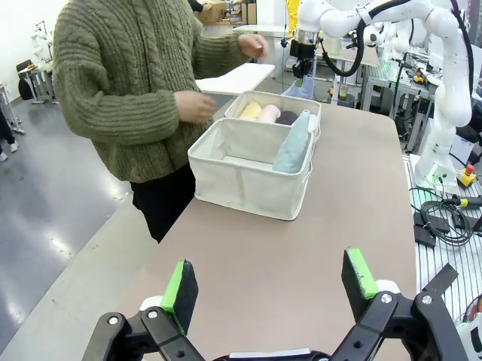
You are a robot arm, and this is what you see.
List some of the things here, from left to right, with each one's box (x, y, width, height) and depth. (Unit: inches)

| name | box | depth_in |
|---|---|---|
| white fabric storage basket | [188, 118, 126, 102] | 23.9 |
| white fabric storage basket | [224, 91, 98, 51] | 36.1 |
| cardboard box | [241, 4, 16, 21] | 137.7 |
| pink rolled cloth | [258, 105, 23, 18] | 36.1 |

